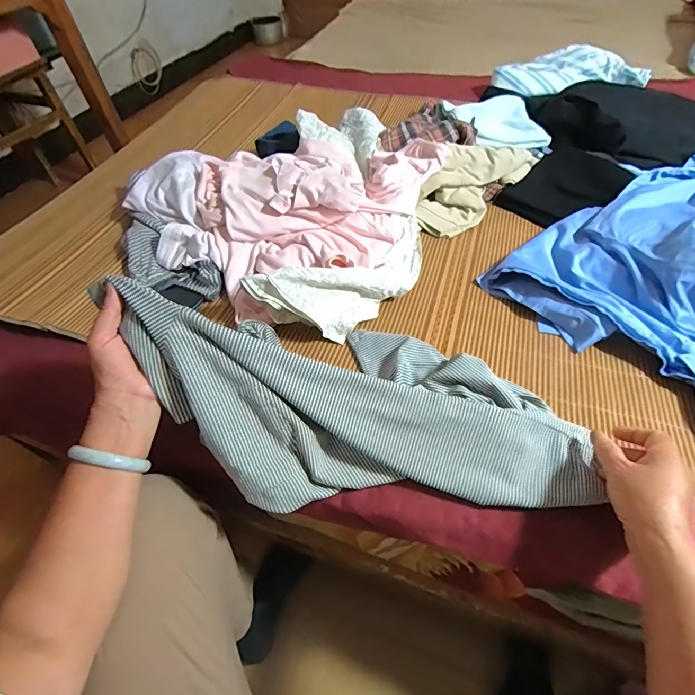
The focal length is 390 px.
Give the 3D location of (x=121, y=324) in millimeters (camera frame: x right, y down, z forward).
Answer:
(-230, -23, 401)

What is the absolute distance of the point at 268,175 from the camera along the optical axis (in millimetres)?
685

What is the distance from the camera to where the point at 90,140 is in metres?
1.843

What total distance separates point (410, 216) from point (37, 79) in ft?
4.510

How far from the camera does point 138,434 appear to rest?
1.327ft

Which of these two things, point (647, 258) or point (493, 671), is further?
point (493, 671)

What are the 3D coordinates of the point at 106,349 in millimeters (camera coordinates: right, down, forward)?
(-239, 2, 390)

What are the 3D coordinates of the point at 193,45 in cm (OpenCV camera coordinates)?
(-85.7, -167.5, 218.9)

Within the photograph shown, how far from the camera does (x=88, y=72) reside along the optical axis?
122.2cm

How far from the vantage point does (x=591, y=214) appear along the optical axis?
0.680 metres

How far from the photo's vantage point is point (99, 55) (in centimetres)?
171.0

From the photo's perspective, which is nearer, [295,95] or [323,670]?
[323,670]

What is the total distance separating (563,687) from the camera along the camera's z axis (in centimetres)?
59.5

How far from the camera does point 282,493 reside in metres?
0.424

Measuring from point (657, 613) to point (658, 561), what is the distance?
0.119 feet

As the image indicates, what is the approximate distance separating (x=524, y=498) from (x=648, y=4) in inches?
77.07

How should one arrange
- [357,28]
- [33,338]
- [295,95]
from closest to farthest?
[33,338] → [295,95] → [357,28]

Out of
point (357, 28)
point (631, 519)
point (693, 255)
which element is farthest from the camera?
point (357, 28)

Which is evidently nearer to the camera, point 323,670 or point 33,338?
point 33,338

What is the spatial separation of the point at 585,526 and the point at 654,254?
1.323 ft

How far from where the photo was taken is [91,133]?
1.828m

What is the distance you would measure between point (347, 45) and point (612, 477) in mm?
1551

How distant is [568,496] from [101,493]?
1.513ft
